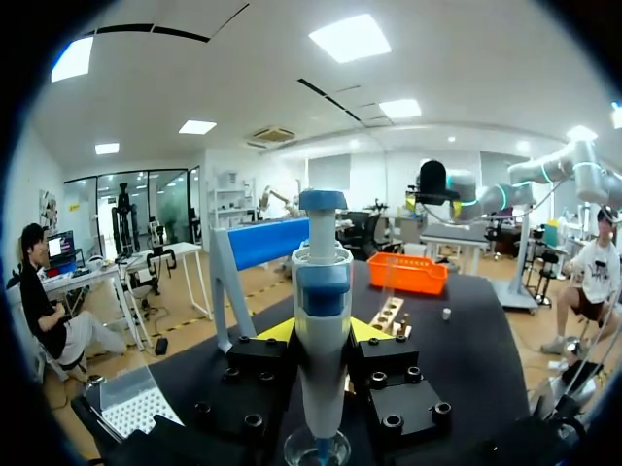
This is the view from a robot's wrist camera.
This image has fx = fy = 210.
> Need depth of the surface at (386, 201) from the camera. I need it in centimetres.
Approx. 531.0 cm
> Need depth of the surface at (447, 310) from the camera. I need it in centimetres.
Approx. 46.7 cm
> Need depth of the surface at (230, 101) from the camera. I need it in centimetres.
Approx. 226.0 cm
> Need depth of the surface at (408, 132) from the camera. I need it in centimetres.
Approx. 351.0 cm
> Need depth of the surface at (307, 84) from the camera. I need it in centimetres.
Approx. 205.9 cm
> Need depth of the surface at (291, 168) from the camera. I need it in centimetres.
Approx. 629.5 cm
